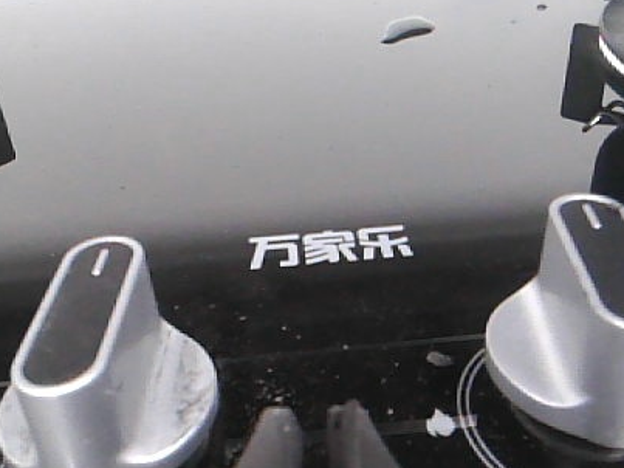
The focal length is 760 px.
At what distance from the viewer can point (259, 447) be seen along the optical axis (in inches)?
3.80

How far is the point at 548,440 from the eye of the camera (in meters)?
0.157

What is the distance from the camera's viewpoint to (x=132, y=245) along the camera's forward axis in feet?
0.521

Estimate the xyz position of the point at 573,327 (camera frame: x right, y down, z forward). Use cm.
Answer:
(5.0, 1.8, 14.4)

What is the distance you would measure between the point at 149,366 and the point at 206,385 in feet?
0.041

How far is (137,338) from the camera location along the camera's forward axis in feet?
0.487

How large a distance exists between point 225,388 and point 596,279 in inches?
3.46

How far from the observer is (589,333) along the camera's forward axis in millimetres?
138

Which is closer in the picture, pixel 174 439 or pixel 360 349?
pixel 174 439

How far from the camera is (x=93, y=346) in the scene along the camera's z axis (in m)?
0.135

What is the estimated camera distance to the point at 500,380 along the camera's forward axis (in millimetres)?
156

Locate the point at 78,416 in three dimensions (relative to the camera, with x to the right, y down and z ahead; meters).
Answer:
(-0.040, 0.031, 0.131)

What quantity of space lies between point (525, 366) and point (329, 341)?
5.4 centimetres

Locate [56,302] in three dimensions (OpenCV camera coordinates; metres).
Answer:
(-0.048, 0.013, 0.145)

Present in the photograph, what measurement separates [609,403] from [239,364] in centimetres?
8.6

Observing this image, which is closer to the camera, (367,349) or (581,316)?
(581,316)

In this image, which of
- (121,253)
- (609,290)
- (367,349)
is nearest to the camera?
(609,290)

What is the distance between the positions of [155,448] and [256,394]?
0.038m

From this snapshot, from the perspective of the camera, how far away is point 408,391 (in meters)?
0.175

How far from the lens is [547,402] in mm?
145

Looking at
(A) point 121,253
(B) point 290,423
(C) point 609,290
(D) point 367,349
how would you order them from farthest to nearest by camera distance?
(D) point 367,349
(A) point 121,253
(C) point 609,290
(B) point 290,423

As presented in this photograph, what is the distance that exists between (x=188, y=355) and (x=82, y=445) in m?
0.034

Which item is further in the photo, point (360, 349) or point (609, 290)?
point (360, 349)
